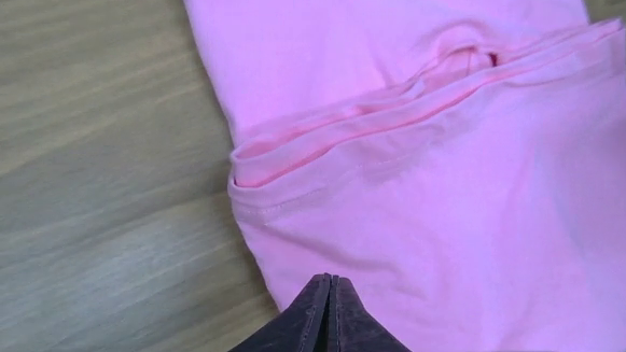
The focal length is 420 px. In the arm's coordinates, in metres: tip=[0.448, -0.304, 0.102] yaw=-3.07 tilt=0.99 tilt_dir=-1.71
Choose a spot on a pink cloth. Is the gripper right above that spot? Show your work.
Pink cloth: pixel (439, 151)
Going straight down, the gripper lands at: (296, 278)
Error right in the picture: about 0.077 m
Error up in the picture: about 0.069 m
Picture right, in the arm's axes = (cos(yaw), sin(yaw)) = (cos(-3.07), sin(-3.07)) = (-0.997, -0.072)
Picture up, in the arm's axes = (-sin(yaw), cos(yaw)) = (0.072, -0.997)
Move = error right * picture right + error up * picture up = 0.077 * (-0.997, -0.072) + 0.069 * (0.072, -0.997) = (-0.072, -0.074) m
Goal = tip + move = (0.448, -0.304) + (-0.072, -0.074) = (0.376, -0.378) m
Distance to move = sqrt((-0.072)^2 + (-0.074)^2) = 0.103 m
Lined up (within 0.02 m)? 0.103 >= 0.02, so no
